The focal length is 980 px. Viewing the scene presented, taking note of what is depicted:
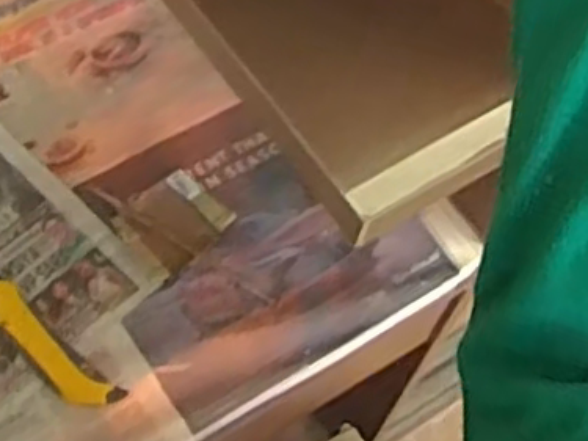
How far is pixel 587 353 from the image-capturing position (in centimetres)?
30.3

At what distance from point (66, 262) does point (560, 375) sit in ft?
2.018

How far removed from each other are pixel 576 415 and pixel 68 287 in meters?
0.613

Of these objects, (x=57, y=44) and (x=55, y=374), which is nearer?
(x=55, y=374)

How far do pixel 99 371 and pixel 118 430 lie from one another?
0.053 m

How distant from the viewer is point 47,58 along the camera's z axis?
0.963 m

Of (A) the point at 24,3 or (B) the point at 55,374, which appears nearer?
(B) the point at 55,374

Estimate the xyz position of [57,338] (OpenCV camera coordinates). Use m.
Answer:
(-0.203, 0.101, 0.824)

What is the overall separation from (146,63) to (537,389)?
0.716 meters

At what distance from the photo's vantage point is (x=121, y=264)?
86.3 centimetres

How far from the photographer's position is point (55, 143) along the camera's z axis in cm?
91.6

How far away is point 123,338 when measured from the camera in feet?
2.739

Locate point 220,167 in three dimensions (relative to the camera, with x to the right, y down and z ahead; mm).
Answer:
(-70, -51, 926)

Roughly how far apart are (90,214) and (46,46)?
202mm

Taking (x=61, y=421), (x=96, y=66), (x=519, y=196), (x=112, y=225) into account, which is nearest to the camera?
(x=519, y=196)

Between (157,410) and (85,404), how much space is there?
0.060 metres

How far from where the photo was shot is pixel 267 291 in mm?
868

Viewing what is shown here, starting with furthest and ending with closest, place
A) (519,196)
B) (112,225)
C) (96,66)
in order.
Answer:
(96,66)
(112,225)
(519,196)

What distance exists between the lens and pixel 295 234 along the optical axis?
2.921ft

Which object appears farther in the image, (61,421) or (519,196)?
(61,421)

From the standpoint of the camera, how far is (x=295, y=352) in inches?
32.85

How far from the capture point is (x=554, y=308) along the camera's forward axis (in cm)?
30.6

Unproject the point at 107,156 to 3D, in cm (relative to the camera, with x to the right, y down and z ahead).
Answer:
(-17.5, -6.0, 91.0)
